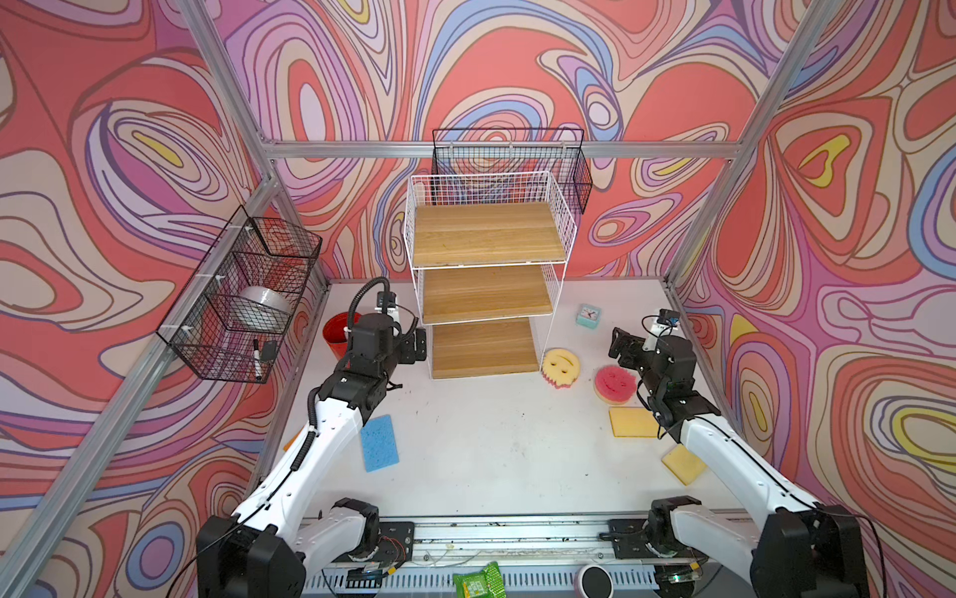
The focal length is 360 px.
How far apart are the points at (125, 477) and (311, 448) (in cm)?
36.0
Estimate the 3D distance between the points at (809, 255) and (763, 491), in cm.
55.6
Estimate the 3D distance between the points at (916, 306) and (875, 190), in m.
0.209
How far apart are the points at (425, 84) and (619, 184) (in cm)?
58.0
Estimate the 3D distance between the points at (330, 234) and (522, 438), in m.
0.826
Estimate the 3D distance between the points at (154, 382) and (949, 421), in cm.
119.8
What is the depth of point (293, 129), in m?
0.898
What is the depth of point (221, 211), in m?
0.782
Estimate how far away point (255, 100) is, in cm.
84.2
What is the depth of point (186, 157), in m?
0.699
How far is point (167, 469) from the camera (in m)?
0.641
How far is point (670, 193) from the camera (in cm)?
105.6
